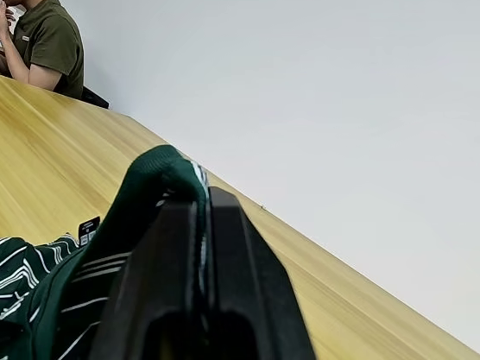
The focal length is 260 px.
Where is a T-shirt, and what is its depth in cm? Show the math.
Location: (47, 36)
Endpoints: (38, 65), (79, 36)
Span in the image = √((79 − 38)² + (65 − 36)²) = 50 px
Real span ≈ 17.2 cm
Distance from the camera = focal length × real span ÷ span in the image = 260 × 17.2 ÷ 50 = 89.4 cm
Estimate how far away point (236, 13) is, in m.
0.86
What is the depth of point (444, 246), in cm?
61.3
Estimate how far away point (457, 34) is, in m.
0.57
